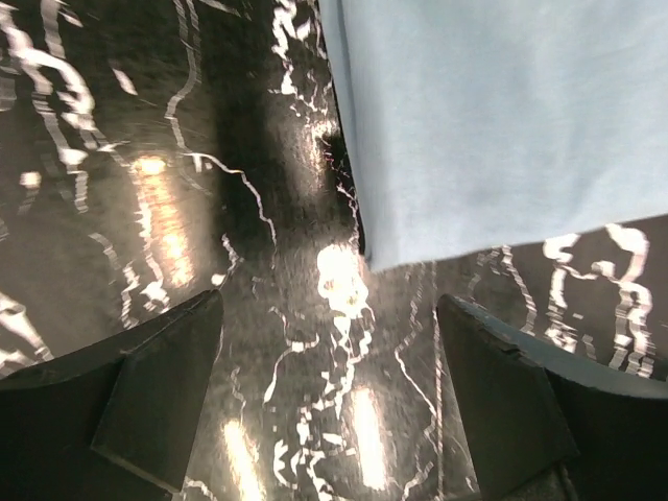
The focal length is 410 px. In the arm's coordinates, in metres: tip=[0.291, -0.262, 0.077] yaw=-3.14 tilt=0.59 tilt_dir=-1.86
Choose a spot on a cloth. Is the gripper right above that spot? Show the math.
Cloth: at (504, 122)
Spot straight below the gripper: (308, 257)
Gap right in the picture ≈ 0.078 m
Gap up in the picture ≈ 0.066 m
Picture right, in the arm's axes = (cos(yaw), sin(yaw)) = (cos(-3.14), sin(-3.14)) = (-1.000, -0.002)
Picture up, in the arm's axes = (-sin(yaw), cos(yaw)) = (0.002, -1.000)
Move = gap right × picture right + gap up × picture up = 0.078 × (-1.000, -0.002) + 0.066 × (0.002, -1.000) = (-0.078, -0.066) m
New position = tip + move = (0.291, -0.262) + (-0.078, -0.066) = (0.213, -0.328) m
Distance to move = √((-0.078)² + (-0.066)²) = 0.102 m
Lined up (within 0.02 m)? 0.102 ≥ 0.02, so no
